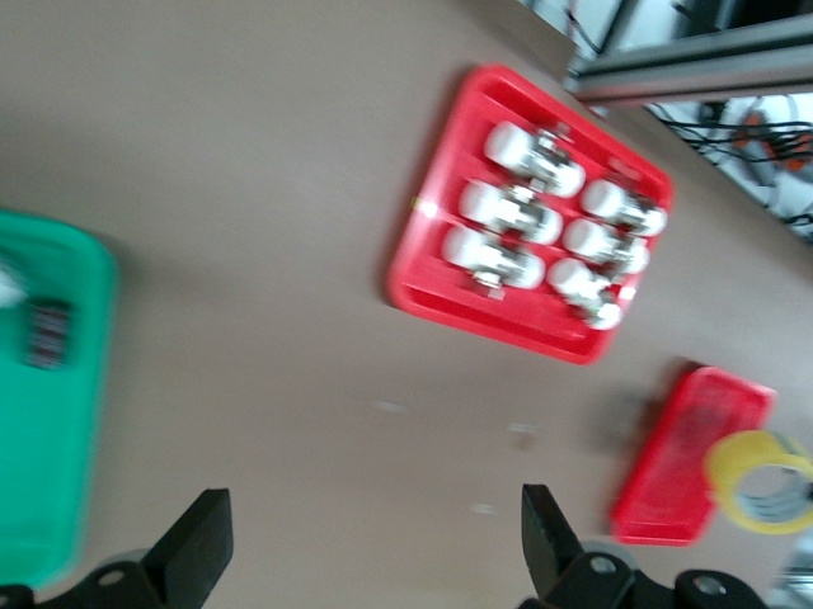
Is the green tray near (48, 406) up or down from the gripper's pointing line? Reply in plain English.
For pointing at the green tray near (48, 406), the required vertical shift in the gripper frame is down.
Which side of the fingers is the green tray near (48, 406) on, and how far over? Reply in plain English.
Centering the tool tip on the green tray calls for a sideways translation of 30.4 cm to the left.
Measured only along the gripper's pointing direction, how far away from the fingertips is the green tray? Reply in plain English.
The approach-axis offset between the TCP and the green tray is 25.5 cm.
